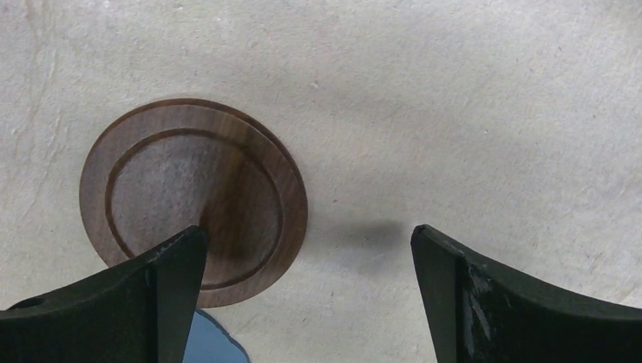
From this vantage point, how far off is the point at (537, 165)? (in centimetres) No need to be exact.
16 cm
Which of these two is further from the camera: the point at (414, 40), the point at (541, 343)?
the point at (414, 40)
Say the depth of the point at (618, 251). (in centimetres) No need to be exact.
17 cm
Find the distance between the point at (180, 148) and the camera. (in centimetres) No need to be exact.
14 cm
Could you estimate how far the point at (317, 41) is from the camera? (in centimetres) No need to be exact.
14 cm
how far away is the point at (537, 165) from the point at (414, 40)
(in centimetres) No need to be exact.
7 cm
